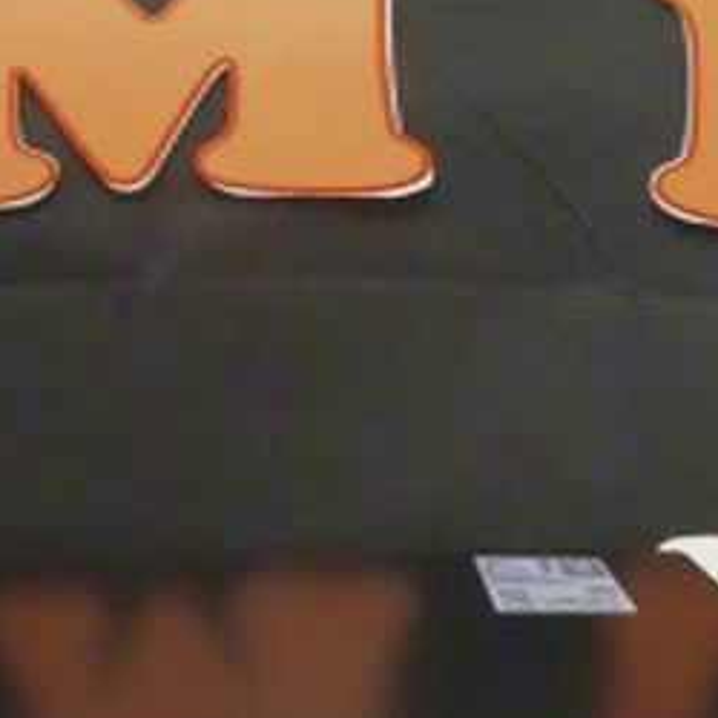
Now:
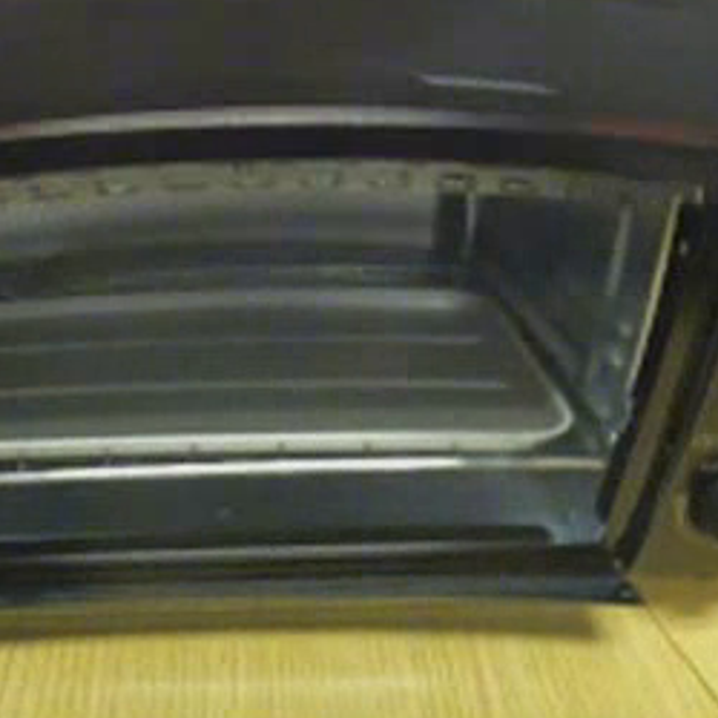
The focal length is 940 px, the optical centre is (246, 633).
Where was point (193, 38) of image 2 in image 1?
[222, 366]
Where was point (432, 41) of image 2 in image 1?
[473, 368]
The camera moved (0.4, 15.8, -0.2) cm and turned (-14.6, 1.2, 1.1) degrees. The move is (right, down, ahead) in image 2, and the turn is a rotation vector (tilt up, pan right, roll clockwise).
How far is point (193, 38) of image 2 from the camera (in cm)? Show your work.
Match in image 1: (222, 366)
Lens distortion: too large to triangulate
Depth ≈ 64.3 cm
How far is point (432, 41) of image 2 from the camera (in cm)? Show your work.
Match in image 1: (473, 368)
Lens distortion: too large to triangulate
Depth ≈ 63.9 cm
